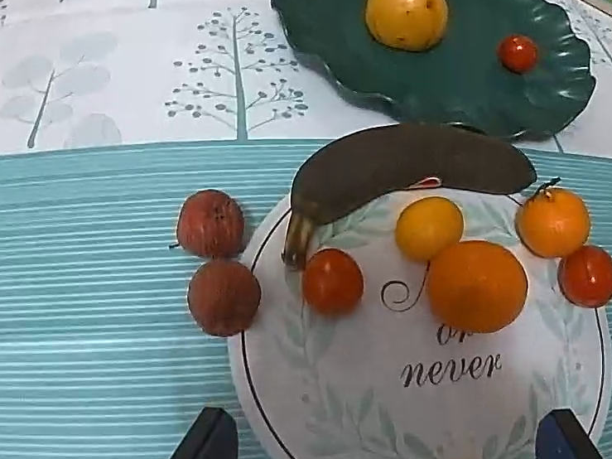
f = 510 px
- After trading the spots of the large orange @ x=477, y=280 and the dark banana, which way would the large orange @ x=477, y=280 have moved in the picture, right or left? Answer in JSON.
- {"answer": "left"}
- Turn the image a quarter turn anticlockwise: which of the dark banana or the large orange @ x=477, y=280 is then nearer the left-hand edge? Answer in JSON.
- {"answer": "the dark banana"}
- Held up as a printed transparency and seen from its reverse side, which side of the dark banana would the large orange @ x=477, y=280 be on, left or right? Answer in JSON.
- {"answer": "left"}
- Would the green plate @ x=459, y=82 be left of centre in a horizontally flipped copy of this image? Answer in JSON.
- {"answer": "yes"}
